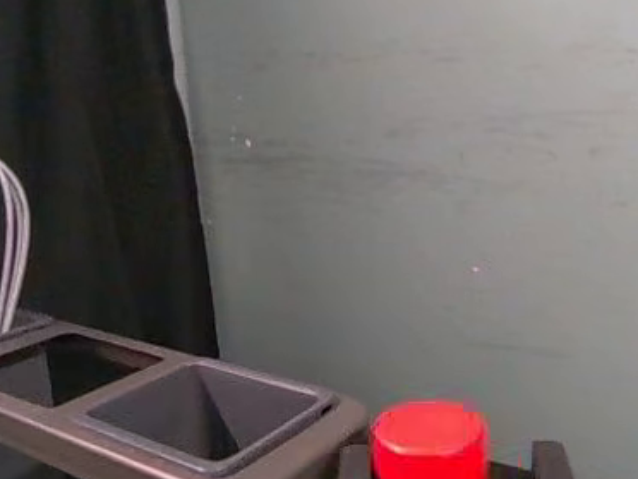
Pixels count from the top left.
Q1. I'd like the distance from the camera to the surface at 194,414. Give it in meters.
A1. In camera coordinates, the surface at 194,414 has a depth of 0.245 metres.

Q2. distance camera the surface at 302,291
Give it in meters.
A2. From where the picture was taken, the surface at 302,291 is about 0.902 metres away.

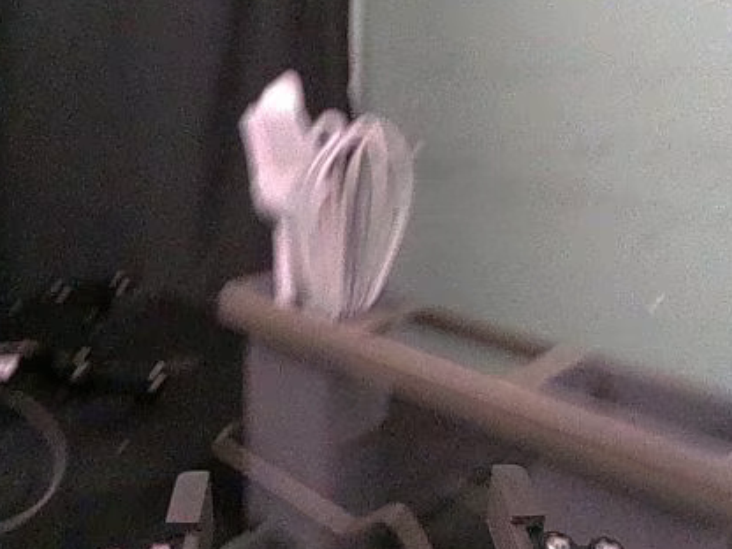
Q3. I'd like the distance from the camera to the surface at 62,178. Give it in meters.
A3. In camera coordinates, the surface at 62,178 has a depth of 0.798 metres.

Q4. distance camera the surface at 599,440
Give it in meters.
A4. From where the picture was taken, the surface at 599,440 is about 0.216 metres away.

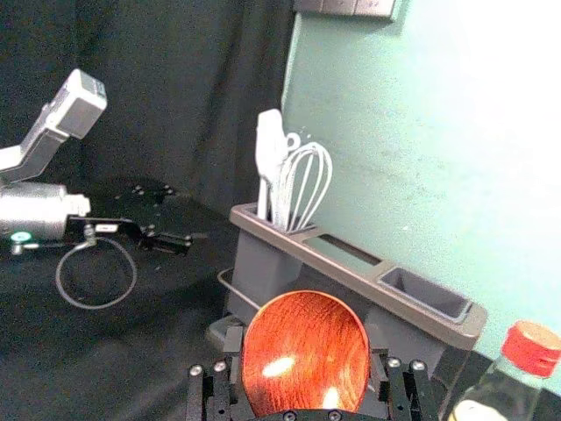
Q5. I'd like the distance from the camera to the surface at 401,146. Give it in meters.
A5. In camera coordinates, the surface at 401,146 has a depth of 0.788 metres.

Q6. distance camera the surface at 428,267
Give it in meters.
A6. From where the picture was taken, the surface at 428,267 is about 0.795 metres away.

